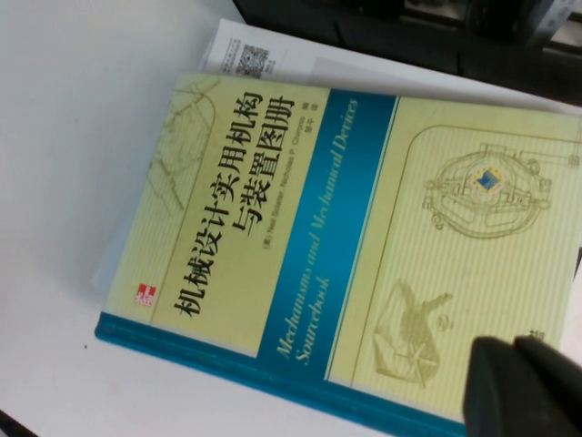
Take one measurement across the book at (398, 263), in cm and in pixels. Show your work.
Real size ~ 26.6 cm
Edges: (130, 230), (570, 285)
Apparent size = sqrt((570 - 130)**2 + (285 - 230)**2) = 443 px
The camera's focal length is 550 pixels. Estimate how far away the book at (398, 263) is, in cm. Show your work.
Depth = focal length * real size / apparent size = 550 * 26.6 / 443 = 33.0 cm
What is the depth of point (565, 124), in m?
0.311
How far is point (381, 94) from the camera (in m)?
0.367
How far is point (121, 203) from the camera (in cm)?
45.0
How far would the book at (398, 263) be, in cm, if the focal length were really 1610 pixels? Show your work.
Depth = focal length * real size / apparent size = 1610 * 26.6 / 443 = 96.7 cm
